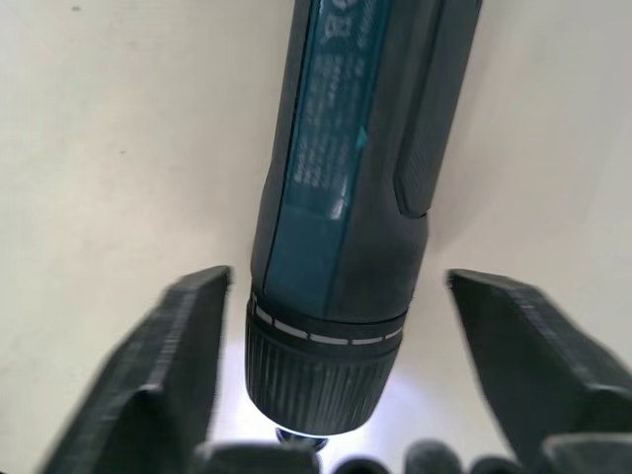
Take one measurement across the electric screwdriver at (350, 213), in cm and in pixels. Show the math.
Actual span ≈ 3.7 cm
Edges: (261, 193), (428, 231)
Span in pixels = sqrt((428 - 261)^2 + (231 - 193)^2) = 171 px
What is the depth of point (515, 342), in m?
0.076
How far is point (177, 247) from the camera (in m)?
0.110
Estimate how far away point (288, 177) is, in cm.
7.7
